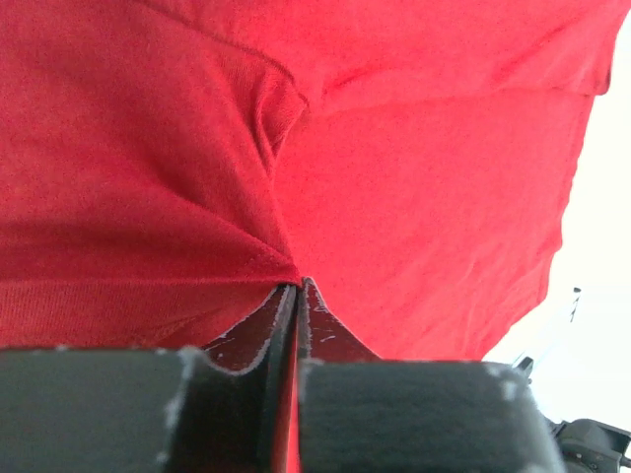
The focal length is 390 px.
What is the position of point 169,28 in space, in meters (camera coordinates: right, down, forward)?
(-0.043, -0.062, 0.113)

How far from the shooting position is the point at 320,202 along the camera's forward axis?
7.18 inches

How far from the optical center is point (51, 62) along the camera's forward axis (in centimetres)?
10.0

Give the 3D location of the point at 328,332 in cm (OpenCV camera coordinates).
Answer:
(0.3, 2.2, 9.0)

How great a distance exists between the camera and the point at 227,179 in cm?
13.6

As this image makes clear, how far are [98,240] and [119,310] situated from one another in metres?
0.03

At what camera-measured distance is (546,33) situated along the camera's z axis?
0.874 ft

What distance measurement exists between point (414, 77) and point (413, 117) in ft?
0.07

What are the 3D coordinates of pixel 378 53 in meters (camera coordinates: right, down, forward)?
(0.029, -0.084, 0.173)

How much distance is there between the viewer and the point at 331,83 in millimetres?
158

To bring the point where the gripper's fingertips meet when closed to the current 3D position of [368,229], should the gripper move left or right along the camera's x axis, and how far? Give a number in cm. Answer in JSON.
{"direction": "right", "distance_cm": 3.6}

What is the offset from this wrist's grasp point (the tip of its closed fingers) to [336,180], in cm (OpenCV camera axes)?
(1.7, -4.5, 3.5)

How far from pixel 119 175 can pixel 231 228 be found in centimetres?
4.1

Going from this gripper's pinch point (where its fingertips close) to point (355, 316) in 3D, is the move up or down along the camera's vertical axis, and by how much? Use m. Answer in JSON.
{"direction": "down", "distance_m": 0.030}

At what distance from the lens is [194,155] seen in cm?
12.9

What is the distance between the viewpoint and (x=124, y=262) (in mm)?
128

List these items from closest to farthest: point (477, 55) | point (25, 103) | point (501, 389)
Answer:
point (501, 389), point (25, 103), point (477, 55)

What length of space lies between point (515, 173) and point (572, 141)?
0.12 meters

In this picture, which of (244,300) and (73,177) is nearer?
(73,177)

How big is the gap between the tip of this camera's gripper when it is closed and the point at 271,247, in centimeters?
1.8

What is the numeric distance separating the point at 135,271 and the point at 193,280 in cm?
2.0

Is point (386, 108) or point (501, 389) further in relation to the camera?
point (386, 108)

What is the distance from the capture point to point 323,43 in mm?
152

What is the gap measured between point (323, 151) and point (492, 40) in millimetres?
141

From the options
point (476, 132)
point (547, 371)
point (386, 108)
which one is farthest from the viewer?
point (547, 371)

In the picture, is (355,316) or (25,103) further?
(355,316)

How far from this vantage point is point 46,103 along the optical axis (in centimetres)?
10.3
